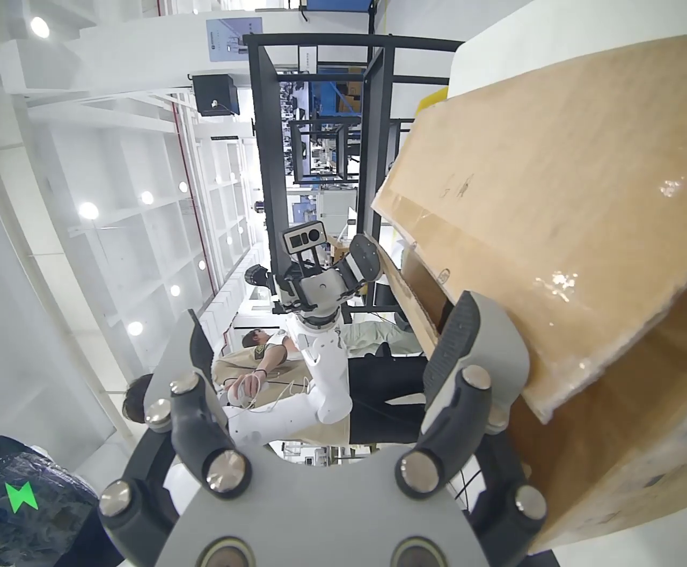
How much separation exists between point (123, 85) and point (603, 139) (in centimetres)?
457.1

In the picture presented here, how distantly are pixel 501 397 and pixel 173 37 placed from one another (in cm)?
430.1

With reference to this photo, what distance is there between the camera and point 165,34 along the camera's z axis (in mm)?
2633

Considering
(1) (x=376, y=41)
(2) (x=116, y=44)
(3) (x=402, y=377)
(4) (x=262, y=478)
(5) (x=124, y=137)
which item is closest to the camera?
(4) (x=262, y=478)

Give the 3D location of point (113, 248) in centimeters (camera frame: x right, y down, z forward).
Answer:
(-329.1, -51.2, 358.9)

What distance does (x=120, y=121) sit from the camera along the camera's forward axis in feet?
11.479

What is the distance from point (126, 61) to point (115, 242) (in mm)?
2352

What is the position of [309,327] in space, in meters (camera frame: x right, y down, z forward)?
(-0.053, 0.077, 0.442)

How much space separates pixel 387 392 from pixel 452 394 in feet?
3.373

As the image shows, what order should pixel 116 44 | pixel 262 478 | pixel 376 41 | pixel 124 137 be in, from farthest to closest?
pixel 124 137, pixel 116 44, pixel 376 41, pixel 262 478

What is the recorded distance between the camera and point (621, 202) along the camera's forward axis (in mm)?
74

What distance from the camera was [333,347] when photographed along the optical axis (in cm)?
49.2

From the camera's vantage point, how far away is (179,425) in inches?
2.51

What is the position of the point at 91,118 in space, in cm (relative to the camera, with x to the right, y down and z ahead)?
(-331.1, -219.4, 310.3)

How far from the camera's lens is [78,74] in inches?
106.08

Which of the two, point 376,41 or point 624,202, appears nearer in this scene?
point 624,202

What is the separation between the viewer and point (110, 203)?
11.595ft

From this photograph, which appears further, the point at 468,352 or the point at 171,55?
the point at 171,55

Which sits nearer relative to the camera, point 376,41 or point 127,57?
point 376,41

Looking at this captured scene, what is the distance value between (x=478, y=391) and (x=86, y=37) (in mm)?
4895

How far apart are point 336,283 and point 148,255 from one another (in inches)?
198.57

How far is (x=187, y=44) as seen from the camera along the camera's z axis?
268.4 centimetres

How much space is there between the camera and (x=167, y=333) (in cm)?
457.6
